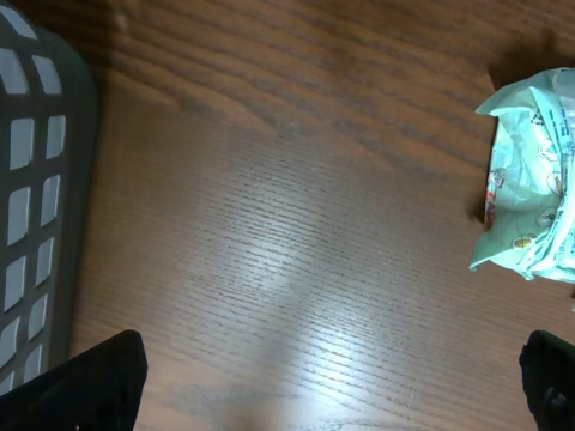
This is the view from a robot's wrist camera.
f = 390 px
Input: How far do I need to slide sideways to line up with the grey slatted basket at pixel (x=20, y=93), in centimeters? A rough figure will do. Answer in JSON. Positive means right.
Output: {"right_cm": -13}
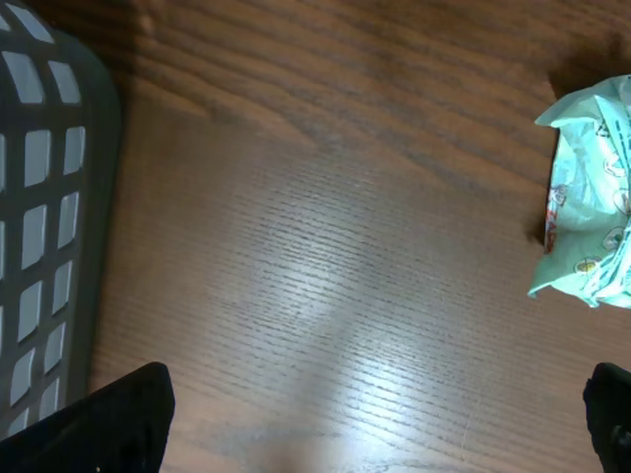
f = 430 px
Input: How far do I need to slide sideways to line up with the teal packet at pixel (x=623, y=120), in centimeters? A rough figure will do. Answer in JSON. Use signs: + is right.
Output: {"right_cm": 11}
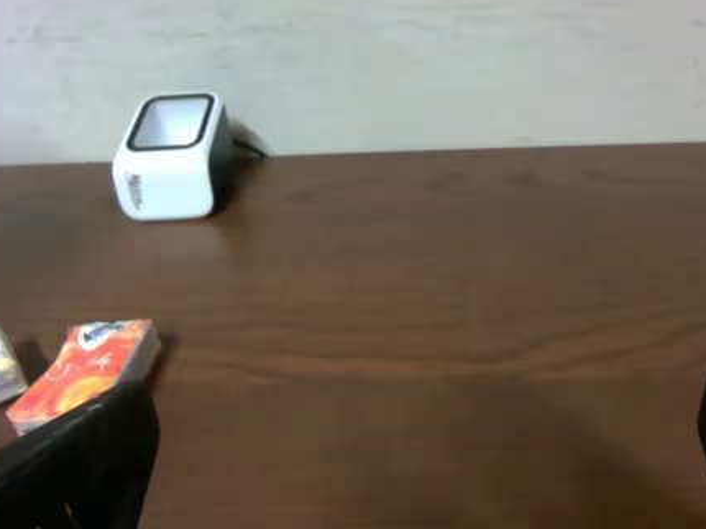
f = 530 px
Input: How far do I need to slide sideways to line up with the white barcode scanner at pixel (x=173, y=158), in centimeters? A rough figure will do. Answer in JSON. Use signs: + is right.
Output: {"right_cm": -22}
